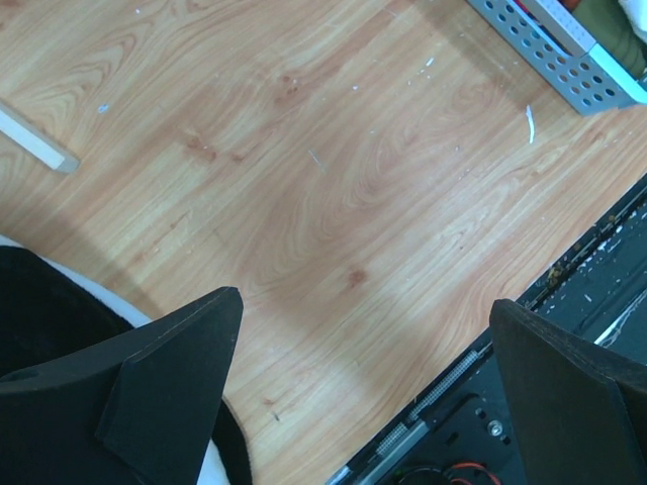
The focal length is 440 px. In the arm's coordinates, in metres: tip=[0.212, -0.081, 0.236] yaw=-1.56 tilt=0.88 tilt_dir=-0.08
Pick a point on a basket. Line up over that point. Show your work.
Basket: pixel (564, 55)
Spot straight below the gripper: (336, 269)
Error right in the picture ~ 0.174 m
Error up in the picture ~ 0.175 m
Picture right, in the arm's axes = (cos(yaw), sin(yaw)) = (cos(-1.56), sin(-1.56)) = (0.011, -1.000)
Picture up, in the arm's axes = (-sin(yaw), cos(yaw)) = (1.000, 0.011)
Move = error right * picture right + error up * picture up = 0.174 * (0.011, -1.000) + 0.175 * (1.000, 0.011) = (0.177, -0.172) m
Target = tip + move = (0.212, -0.081) + (0.177, -0.172) = (0.389, -0.253) m
Length of the move = sqrt(0.177**2 + (-0.172)**2) = 0.247 m
Already lined up (within 0.02 m)? 0.247 >= 0.02, so no
